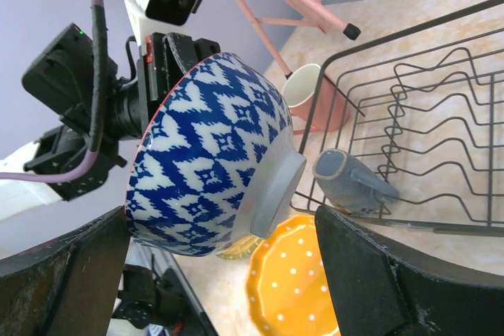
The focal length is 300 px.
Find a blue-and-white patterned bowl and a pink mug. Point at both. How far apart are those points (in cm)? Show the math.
Blue-and-white patterned bowl: pixel (218, 164), depth ≈ 11.7 cm
Pink mug: pixel (301, 83), depth ≈ 52.0 cm
Gap in the image plane ≈ 19.1 cm
Depth gap = 52.0 − 11.7 = 40.3 cm
Straight-line distance = √(gap in the image plane² + depth gap²) = √(19.1² + 40.3²) = 44.6 cm
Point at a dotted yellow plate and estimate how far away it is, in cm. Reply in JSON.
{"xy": [290, 307], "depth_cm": 42.7}
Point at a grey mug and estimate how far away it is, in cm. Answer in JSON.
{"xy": [355, 189], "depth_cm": 36.2}
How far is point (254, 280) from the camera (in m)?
0.48
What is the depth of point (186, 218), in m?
0.12
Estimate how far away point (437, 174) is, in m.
0.38
